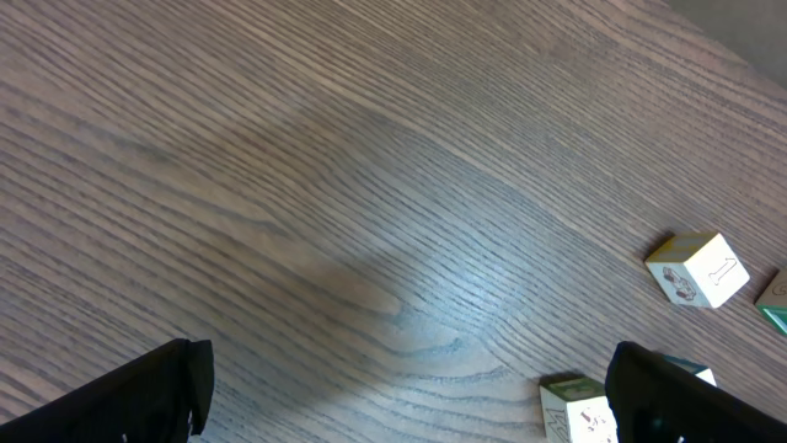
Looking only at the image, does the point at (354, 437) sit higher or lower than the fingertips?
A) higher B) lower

B)

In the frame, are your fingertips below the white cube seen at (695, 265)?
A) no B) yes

B)

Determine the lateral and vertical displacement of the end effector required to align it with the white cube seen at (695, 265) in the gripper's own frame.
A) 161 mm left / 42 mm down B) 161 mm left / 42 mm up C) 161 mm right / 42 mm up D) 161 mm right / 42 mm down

D)

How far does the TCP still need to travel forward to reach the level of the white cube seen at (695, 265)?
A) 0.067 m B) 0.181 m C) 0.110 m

C)

